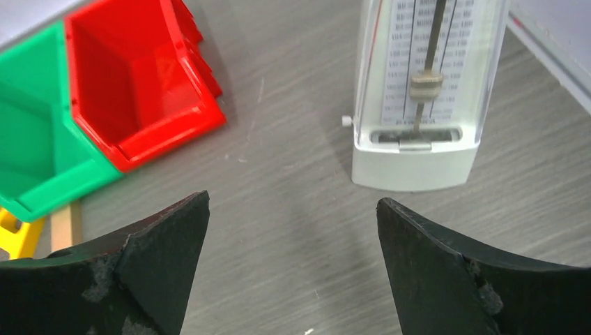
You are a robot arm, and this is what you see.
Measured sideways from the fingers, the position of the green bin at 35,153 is 30cm to the left.
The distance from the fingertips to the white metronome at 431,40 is 10cm.
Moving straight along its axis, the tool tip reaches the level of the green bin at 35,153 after 15cm.
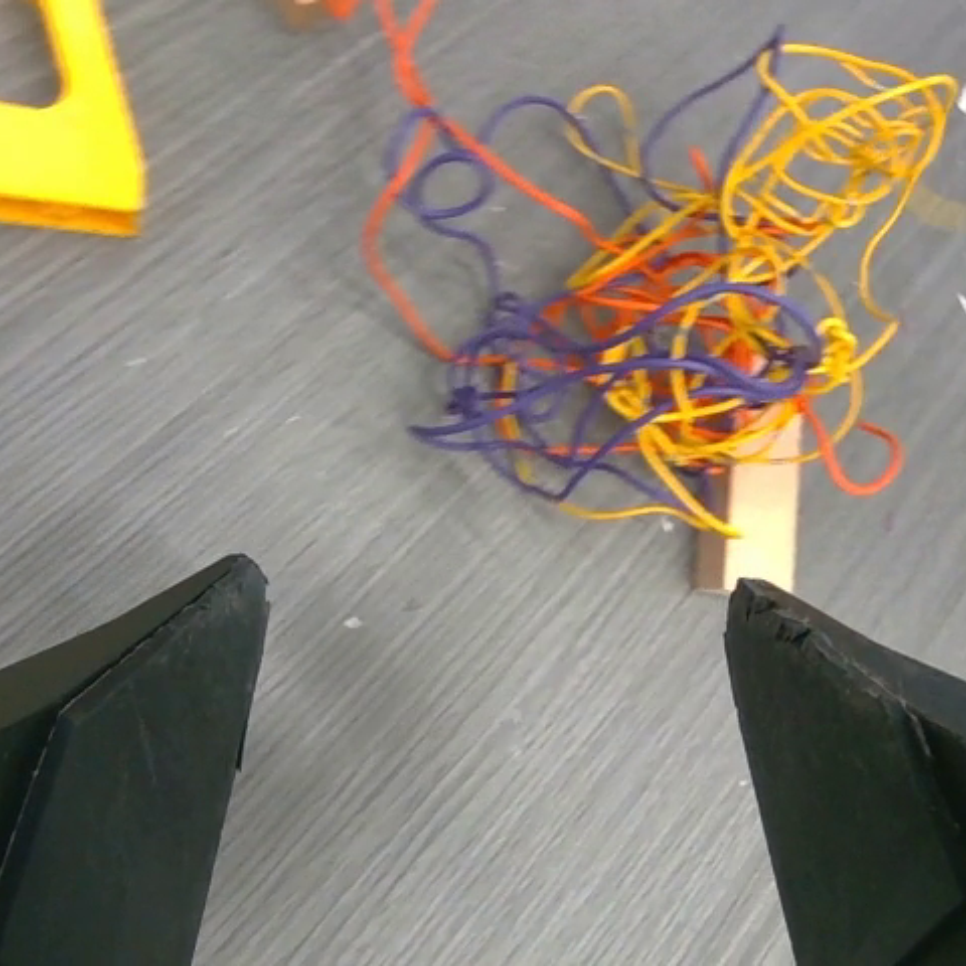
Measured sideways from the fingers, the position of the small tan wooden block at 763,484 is 8cm to the right.
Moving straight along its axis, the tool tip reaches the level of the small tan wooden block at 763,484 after 8cm.
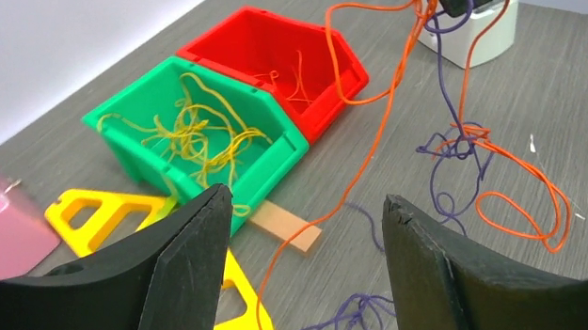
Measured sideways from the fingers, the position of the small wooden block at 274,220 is 3cm to the left.
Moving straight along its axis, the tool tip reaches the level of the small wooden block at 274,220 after 11cm.
